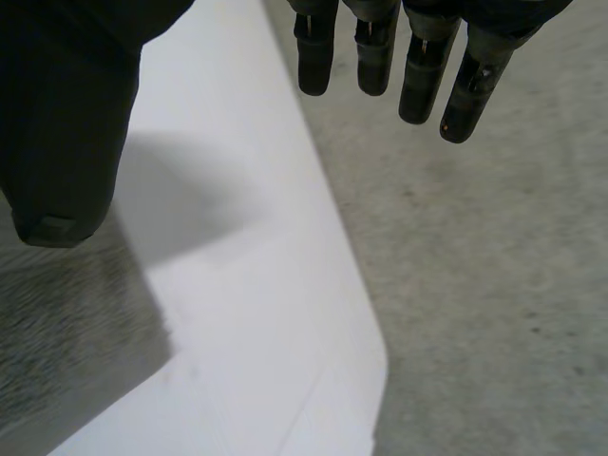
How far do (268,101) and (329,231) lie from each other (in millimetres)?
181

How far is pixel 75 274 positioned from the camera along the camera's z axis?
167 millimetres

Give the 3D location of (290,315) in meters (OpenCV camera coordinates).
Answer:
(-0.009, 0.080, 0.330)

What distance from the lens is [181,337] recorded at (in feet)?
0.692

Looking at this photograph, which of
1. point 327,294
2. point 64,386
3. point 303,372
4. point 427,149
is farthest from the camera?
point 427,149

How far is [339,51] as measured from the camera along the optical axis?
514 millimetres

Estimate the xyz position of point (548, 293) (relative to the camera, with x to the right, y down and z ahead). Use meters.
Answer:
(0.326, 0.090, 0.488)

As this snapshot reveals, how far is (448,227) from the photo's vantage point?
0.515 metres

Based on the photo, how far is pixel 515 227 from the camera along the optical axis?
0.486 m

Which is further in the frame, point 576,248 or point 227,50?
point 576,248

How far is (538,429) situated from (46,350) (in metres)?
0.632

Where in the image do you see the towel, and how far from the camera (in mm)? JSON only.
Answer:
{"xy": [66, 324], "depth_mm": 158}

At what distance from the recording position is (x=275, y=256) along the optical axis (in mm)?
339

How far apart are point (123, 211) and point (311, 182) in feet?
1.025

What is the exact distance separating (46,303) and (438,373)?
552 millimetres

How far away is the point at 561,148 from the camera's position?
0.450 metres

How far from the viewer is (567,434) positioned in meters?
0.517

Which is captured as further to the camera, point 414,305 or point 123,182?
point 414,305
